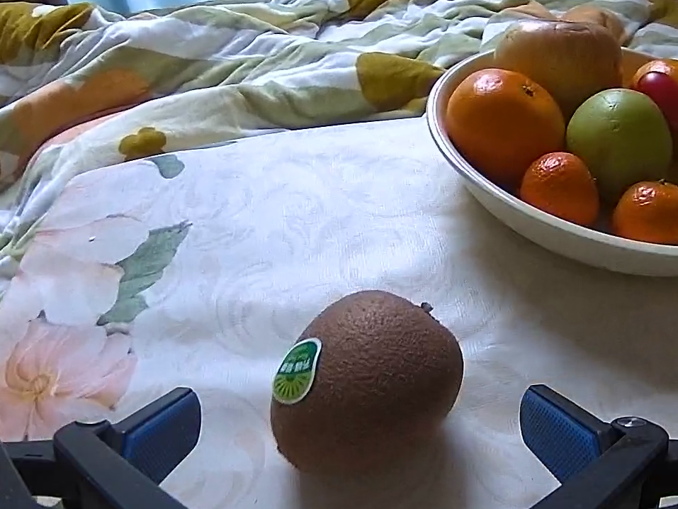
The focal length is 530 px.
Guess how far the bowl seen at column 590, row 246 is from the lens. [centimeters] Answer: The bowl seen at column 590, row 246 sits about 17.9 cm away.
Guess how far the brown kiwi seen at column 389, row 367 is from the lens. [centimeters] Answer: The brown kiwi seen at column 389, row 367 sits about 14.5 cm away.
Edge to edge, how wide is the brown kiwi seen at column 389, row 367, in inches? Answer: Probably around 1.6 in.
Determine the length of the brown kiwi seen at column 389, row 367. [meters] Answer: Best guess, 0.056 m.
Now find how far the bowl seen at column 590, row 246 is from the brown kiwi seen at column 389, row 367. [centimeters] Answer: It comes to 9.0 cm.
